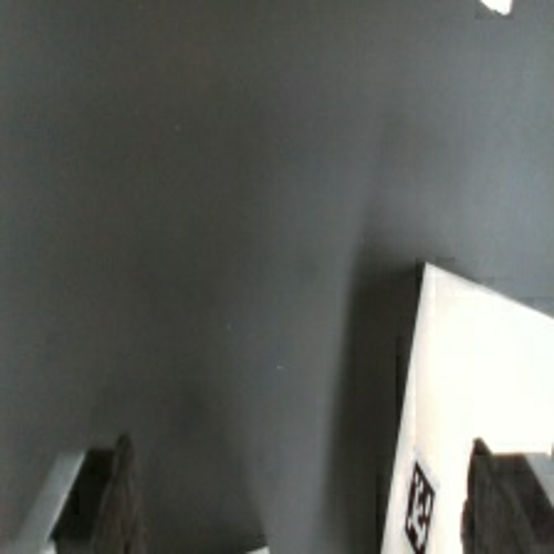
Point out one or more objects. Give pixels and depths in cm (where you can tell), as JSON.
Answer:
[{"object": "white tagged cabinet panel", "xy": [483, 384]}, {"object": "black table", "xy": [199, 248], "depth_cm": 19.0}]

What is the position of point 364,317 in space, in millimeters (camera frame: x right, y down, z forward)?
(42, 13, 197)

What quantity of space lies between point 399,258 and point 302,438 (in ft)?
0.233

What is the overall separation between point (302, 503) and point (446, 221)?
0.356 feet

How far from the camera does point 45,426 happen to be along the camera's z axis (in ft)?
0.629

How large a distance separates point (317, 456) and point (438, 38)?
0.131 metres

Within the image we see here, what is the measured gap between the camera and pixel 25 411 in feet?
0.625

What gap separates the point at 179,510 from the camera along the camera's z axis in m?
0.198

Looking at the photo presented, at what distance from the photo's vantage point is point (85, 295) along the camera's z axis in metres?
0.188

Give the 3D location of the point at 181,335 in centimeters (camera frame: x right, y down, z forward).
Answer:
(-4.9, 1.7, 19.3)

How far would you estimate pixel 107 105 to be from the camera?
0.600ft

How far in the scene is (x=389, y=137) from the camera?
192 mm

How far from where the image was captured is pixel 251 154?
18.8cm

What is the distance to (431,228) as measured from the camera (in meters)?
0.197

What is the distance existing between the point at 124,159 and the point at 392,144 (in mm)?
129
